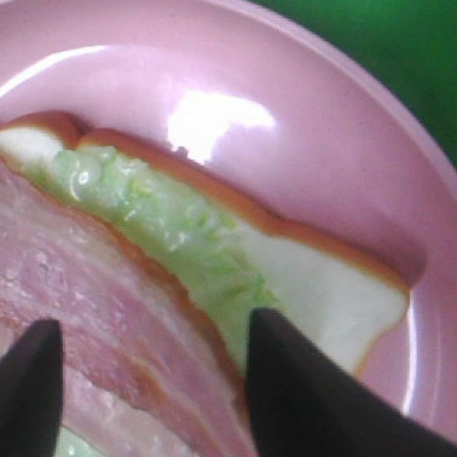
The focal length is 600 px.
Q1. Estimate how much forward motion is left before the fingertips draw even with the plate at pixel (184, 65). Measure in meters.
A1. 0.075 m.

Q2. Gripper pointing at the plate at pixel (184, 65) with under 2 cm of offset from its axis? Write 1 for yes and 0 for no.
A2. 0

